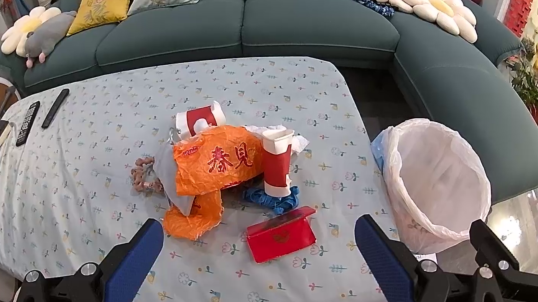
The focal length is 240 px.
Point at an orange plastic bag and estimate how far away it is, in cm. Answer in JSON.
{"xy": [223, 157], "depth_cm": 30.1}
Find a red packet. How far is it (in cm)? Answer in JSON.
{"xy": [285, 234], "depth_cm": 30.8}
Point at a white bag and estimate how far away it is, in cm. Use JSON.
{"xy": [438, 186], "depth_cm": 42.5}
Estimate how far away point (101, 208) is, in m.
0.332
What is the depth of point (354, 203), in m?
0.332
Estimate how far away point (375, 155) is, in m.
0.381
